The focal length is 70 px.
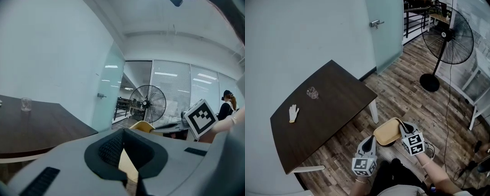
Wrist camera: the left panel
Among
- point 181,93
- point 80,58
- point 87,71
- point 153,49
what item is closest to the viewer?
point 80,58

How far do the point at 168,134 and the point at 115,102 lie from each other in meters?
2.17

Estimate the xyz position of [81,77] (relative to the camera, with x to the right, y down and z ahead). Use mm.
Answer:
(-745, -382, 1129)

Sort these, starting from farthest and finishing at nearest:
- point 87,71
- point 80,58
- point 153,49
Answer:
point 153,49 > point 87,71 > point 80,58

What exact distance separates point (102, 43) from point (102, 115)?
6.131 ft

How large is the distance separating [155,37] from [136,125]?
10.976 feet

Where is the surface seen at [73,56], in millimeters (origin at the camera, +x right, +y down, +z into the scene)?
(-810, -675, 882)

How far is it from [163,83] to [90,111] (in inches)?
83.96

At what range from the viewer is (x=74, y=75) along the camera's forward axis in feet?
3.25

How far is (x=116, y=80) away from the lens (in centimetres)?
214.7

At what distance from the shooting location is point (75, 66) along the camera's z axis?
3.171 feet

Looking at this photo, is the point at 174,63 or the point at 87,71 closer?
the point at 87,71

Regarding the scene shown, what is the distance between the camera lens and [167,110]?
1.77 meters

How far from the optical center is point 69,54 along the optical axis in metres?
0.81

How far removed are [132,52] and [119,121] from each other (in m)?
3.27

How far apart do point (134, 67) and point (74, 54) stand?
230.2cm

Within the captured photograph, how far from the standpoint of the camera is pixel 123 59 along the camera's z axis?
2276mm

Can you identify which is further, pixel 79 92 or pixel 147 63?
pixel 147 63

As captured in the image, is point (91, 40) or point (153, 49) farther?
point (153, 49)

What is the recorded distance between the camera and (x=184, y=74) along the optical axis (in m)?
1.63

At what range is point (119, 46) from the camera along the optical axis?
2.29 meters

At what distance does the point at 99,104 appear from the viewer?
1670 millimetres

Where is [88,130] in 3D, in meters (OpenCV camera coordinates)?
(-0.245, 0.237, 0.450)
